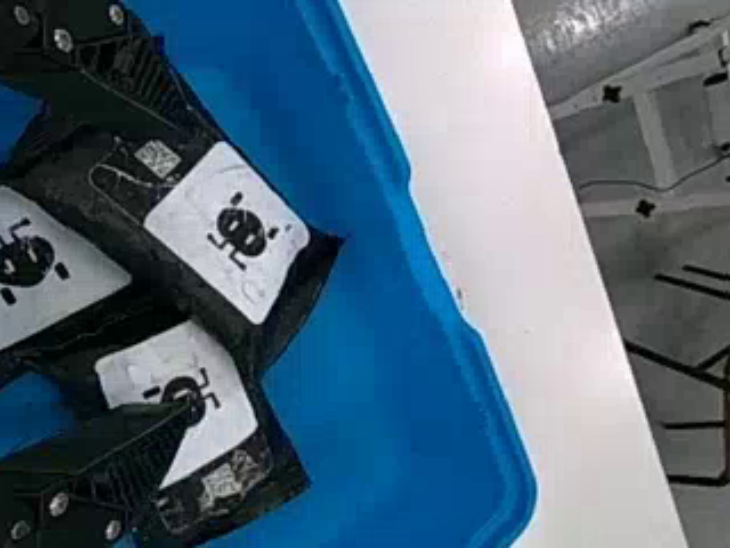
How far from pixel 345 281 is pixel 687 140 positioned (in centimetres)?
191.6

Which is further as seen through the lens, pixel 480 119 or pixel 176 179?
pixel 480 119

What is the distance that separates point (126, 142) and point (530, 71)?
29.9 cm

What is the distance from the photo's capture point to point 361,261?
0.888ft

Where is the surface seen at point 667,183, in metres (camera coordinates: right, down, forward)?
(0.664, -0.198, 1.069)

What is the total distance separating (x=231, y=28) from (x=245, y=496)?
0.731 ft

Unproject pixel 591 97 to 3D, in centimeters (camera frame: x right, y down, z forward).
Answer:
(52.1, -40.7, 111.9)

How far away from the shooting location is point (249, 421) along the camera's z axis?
0.756 feet

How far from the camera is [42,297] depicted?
0.199 m

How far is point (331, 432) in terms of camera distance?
0.980 ft

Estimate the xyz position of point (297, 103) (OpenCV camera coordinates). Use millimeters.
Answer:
(-33, -85, 245)

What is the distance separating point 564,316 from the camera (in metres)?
0.396

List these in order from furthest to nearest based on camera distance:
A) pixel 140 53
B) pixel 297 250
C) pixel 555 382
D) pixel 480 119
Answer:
pixel 555 382 → pixel 480 119 → pixel 297 250 → pixel 140 53

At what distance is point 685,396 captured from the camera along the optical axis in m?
1.813

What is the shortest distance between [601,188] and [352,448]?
1.514 metres

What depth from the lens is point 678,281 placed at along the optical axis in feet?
5.436

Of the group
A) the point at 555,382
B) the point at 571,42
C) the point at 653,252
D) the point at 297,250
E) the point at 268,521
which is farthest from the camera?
the point at 653,252

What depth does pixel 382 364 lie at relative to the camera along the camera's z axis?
1.008ft

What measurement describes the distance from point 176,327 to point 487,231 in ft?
0.747

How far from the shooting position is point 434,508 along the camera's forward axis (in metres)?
0.291

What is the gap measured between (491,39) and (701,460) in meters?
2.165

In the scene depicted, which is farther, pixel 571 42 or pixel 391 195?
pixel 571 42

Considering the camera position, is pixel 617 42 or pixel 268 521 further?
pixel 617 42
